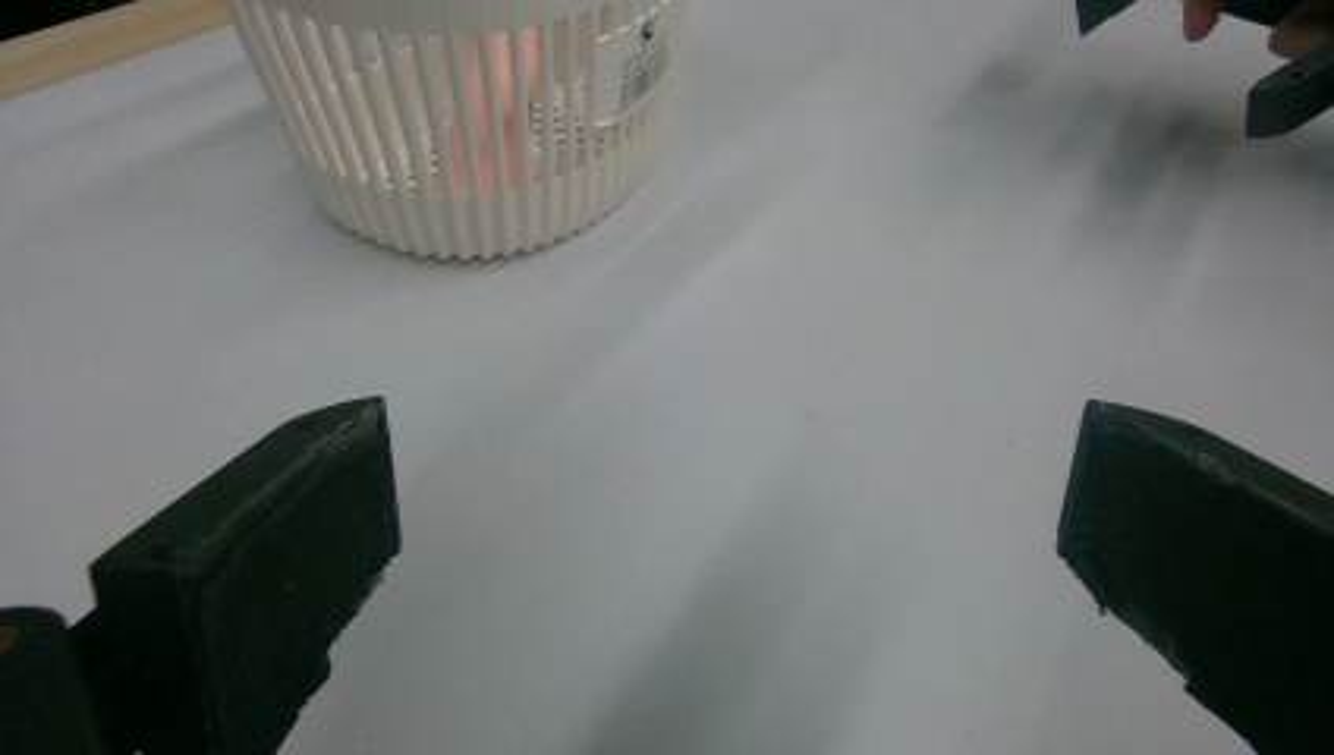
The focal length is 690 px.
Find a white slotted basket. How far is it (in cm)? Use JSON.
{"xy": [470, 149], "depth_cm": 20.1}
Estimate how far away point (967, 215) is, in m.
0.291
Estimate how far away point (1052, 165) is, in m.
0.319
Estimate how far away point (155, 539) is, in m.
0.057
